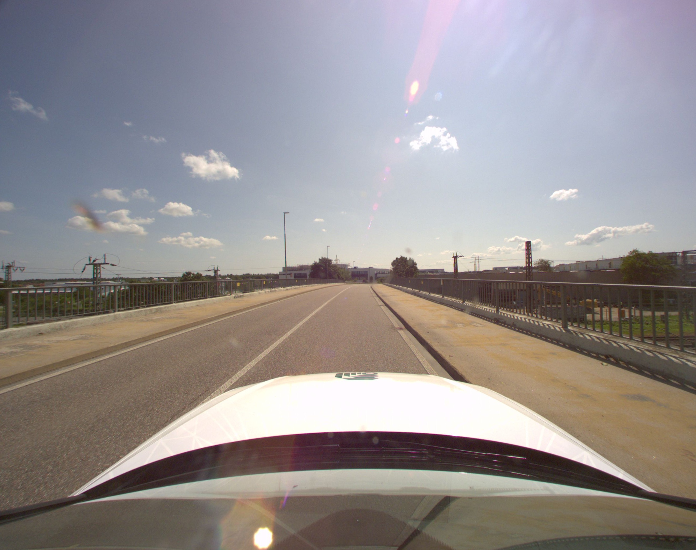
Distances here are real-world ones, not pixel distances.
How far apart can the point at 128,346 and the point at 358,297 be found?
45.9ft

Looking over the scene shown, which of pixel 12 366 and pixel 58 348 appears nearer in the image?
pixel 12 366

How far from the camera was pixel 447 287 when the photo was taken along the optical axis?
12.0 meters

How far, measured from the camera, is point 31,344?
213 inches

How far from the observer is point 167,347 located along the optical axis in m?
5.72

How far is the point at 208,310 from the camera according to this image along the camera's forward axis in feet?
33.9

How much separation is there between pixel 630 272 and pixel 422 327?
9142cm

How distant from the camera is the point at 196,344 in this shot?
5888mm

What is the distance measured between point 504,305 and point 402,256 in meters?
72.6

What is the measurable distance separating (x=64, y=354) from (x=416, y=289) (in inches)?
693

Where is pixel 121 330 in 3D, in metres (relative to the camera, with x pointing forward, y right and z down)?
(6.78, -6.02, 1.46)

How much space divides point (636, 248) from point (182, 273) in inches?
4675

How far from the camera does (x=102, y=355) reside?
5.11 metres

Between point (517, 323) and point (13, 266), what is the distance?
76.9 metres

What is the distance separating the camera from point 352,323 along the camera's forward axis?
8173mm

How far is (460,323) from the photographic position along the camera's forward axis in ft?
23.2

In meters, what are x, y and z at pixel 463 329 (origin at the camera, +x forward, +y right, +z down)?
(6.41, 2.72, 1.35)

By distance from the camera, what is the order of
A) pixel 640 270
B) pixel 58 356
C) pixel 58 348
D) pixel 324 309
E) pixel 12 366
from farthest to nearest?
pixel 640 270, pixel 324 309, pixel 58 348, pixel 58 356, pixel 12 366

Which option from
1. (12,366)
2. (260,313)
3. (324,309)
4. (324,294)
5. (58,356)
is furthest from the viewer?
(324,294)

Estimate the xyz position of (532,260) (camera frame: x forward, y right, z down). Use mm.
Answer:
(26832, 18525, -1295)

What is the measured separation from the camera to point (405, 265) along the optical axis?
70.7 meters

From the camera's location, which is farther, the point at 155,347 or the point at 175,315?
the point at 175,315

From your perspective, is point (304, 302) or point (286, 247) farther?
point (286, 247)
